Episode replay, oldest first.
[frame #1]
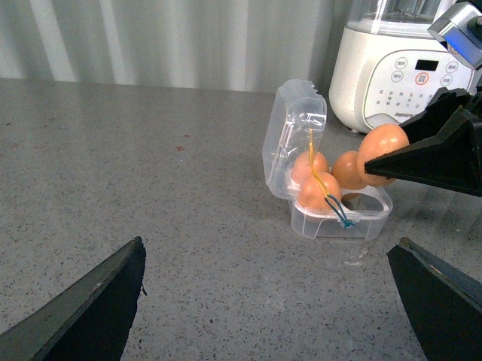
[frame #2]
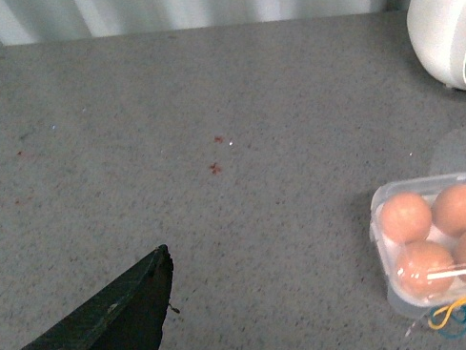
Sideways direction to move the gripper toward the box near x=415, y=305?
right
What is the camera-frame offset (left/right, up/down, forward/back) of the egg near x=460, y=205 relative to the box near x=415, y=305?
45 millimeters right, 72 millimeters up, 25 millimeters forward
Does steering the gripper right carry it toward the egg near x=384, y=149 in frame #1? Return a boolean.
true
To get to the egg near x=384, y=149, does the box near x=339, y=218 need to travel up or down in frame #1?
up
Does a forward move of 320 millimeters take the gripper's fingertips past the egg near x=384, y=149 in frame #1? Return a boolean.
true
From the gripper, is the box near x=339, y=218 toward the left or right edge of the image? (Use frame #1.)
right
